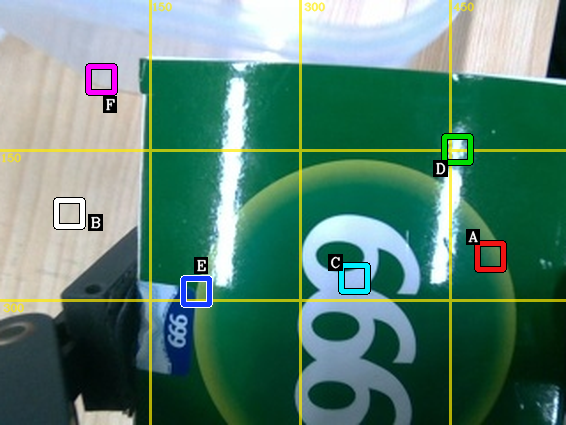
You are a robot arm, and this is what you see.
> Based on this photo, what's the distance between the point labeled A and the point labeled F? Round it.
approximately 21 centimetres
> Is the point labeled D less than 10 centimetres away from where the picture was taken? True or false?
true
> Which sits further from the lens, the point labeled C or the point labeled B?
the point labeled B
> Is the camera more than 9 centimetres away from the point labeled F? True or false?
true
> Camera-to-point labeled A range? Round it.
approximately 7 centimetres
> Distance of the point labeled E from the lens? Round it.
approximately 7 centimetres
